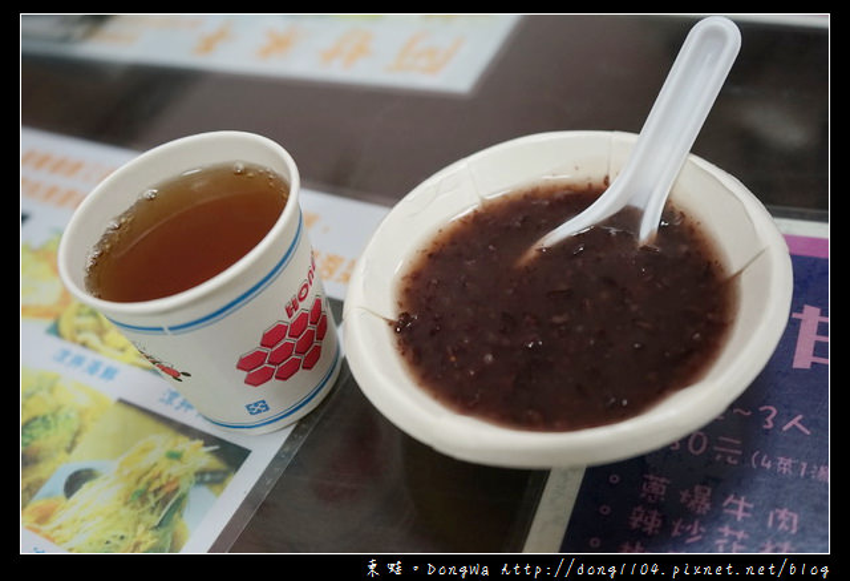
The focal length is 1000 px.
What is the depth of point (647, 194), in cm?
30.1
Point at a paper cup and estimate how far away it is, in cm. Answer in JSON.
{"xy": [231, 313], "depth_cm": 26.5}
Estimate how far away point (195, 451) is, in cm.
31.0
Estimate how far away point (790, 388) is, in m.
0.287
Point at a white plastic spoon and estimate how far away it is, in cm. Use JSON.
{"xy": [666, 133], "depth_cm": 29.6}
